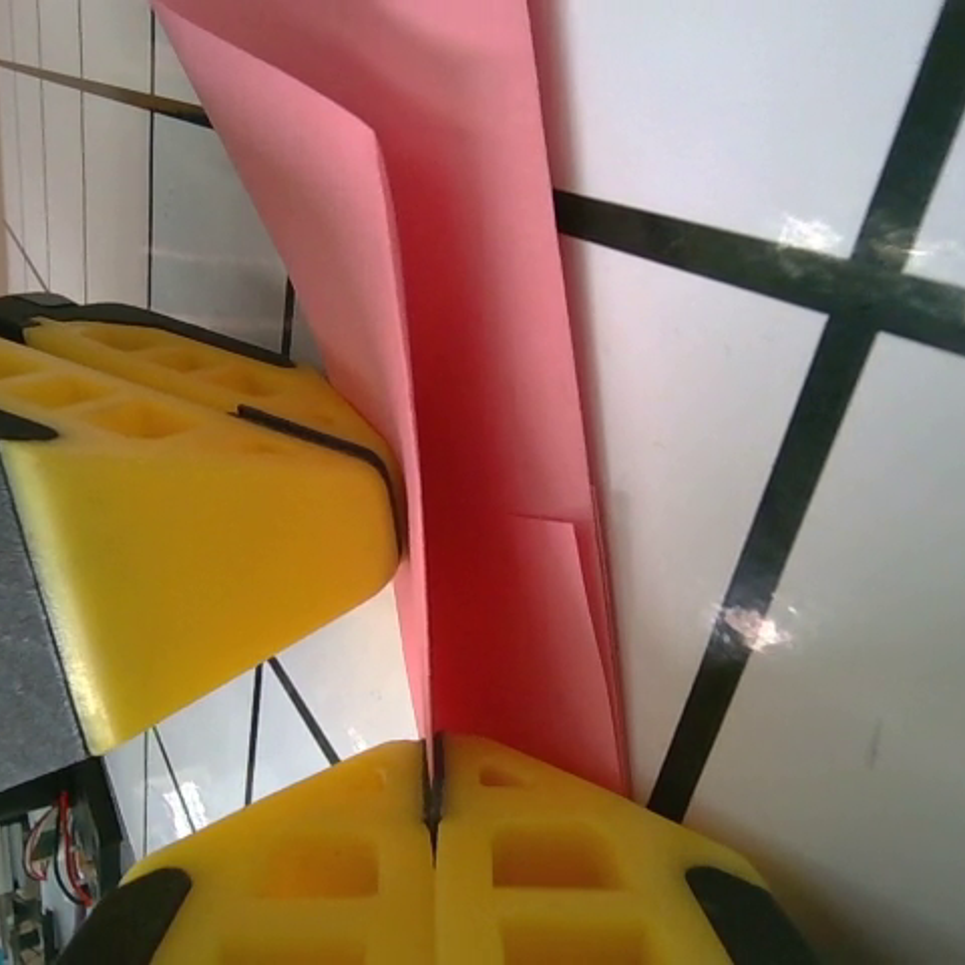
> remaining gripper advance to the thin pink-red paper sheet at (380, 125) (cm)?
About 3.2 cm along the axis.
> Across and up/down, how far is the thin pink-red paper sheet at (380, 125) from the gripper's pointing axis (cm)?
It's 0.6 cm left and 6.9 cm up.
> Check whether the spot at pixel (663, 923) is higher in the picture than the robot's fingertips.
No.
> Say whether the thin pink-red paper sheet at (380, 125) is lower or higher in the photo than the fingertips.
The thin pink-red paper sheet at (380, 125) is higher in the photo.
